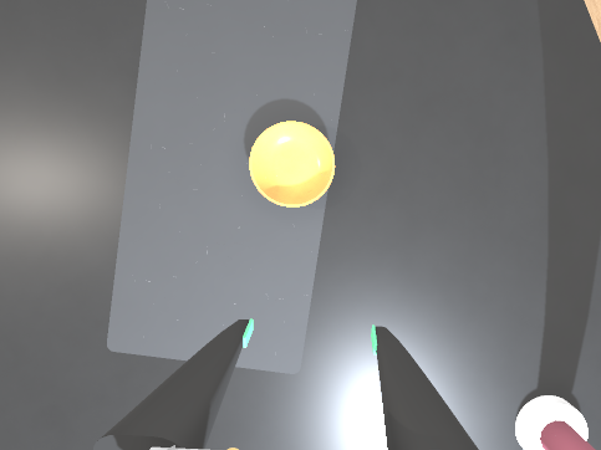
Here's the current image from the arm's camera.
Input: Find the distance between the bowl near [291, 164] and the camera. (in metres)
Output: approx. 0.407 metres
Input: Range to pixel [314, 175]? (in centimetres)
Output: approx. 40.5 centimetres
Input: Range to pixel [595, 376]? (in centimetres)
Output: approx. 39.8 centimetres
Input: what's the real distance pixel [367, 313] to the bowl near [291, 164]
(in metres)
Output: approx. 0.218 metres
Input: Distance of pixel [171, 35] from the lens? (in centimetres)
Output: approx. 41.1 centimetres
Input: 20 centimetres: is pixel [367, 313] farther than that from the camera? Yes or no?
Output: yes
